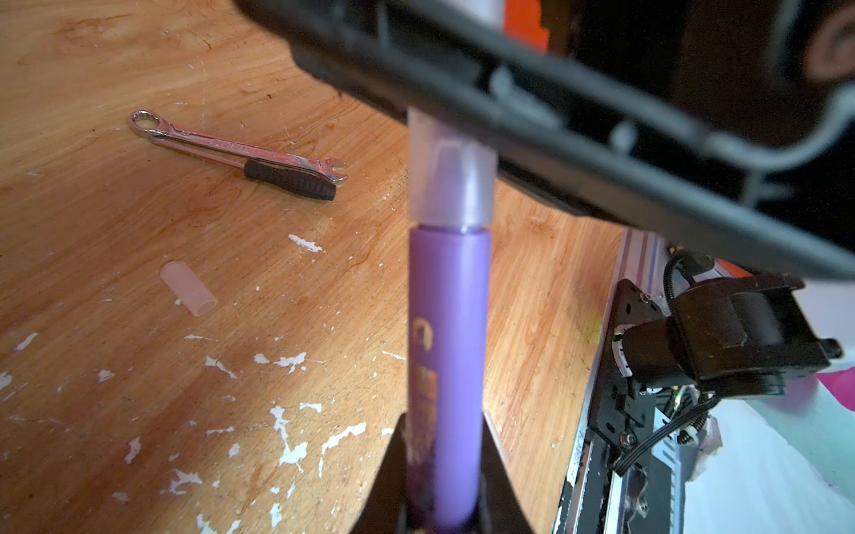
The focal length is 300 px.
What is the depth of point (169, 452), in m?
0.174
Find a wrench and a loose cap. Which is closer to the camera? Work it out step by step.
Wrench: pixel (231, 149), depth ≈ 26.3 cm
Loose cap: pixel (189, 288), depth ≈ 20.1 cm
Compare the depths: 20.1 < 26.3
Answer: loose cap
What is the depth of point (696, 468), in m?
0.317
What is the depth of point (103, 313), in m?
0.188
